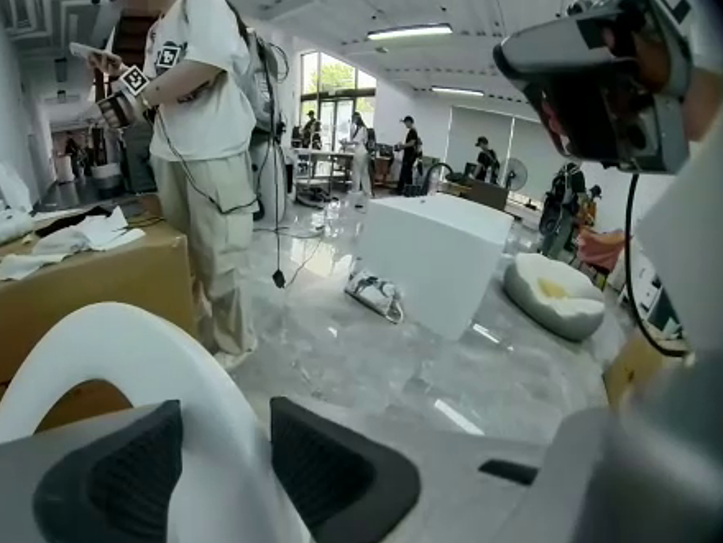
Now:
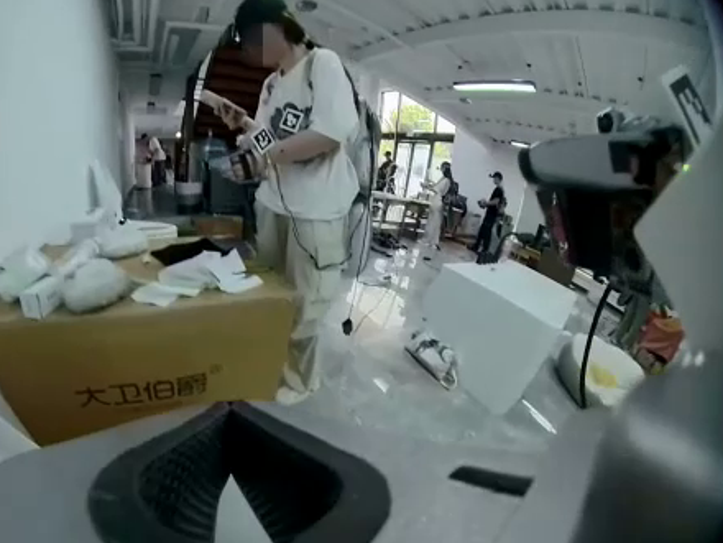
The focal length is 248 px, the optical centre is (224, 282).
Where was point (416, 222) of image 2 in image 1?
[345, 175]
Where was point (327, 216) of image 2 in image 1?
[222, 153]
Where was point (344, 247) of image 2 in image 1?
[250, 188]
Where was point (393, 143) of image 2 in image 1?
[316, 103]
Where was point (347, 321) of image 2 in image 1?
[277, 274]
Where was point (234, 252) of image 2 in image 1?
[116, 210]
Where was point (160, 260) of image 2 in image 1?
[40, 236]
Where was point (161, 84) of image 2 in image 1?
[68, 69]
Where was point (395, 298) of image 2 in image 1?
[330, 247]
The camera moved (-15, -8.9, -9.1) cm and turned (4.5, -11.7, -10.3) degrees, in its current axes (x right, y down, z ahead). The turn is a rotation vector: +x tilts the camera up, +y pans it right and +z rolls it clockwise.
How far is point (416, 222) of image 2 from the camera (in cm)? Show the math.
Match in image 1: (345, 175)
Lens distortion: too large to triangulate
Estimated depth ≈ 407.4 cm
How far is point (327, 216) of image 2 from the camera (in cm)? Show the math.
Match in image 1: (222, 153)
Lens distortion: too large to triangulate
Estimated depth ≈ 78.8 cm
